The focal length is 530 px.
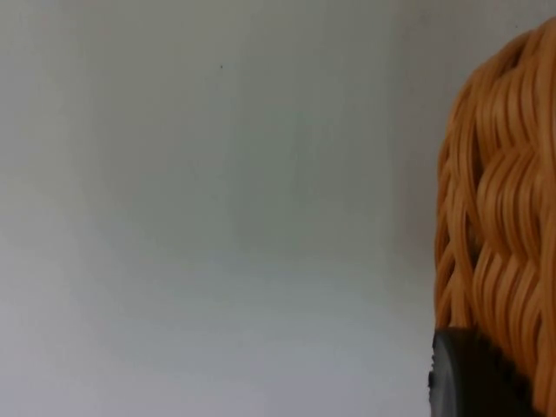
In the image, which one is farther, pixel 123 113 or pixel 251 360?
pixel 251 360

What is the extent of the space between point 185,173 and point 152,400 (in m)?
0.11

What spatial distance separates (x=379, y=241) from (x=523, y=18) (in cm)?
14.9

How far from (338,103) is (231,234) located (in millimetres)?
86

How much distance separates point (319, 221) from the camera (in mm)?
278

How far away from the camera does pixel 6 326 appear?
237 mm

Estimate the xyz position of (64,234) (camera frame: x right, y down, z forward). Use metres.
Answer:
(-0.097, 0.008, 0.240)

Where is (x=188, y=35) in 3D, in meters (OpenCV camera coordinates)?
(-0.042, -0.084, 0.246)

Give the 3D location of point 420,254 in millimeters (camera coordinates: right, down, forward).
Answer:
(78, 20, 299)

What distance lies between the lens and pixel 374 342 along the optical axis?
0.30 m

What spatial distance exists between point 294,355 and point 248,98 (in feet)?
0.44

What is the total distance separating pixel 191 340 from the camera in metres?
0.26

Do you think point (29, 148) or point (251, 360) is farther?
point (251, 360)

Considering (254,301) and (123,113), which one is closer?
(123,113)

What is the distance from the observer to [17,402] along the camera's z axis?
0.24 m

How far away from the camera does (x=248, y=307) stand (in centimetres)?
27.1

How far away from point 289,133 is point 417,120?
0.240 ft

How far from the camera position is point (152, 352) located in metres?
0.26

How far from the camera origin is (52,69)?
23.0 cm

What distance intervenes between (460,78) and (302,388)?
18.8 cm

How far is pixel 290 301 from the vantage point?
0.28m
